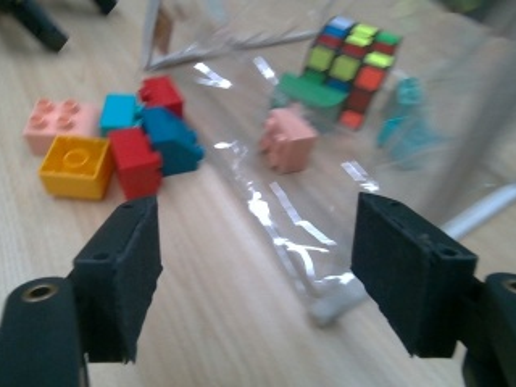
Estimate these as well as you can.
What's the actual width across the pink brick located at column 287, row 139?
=> 3 cm
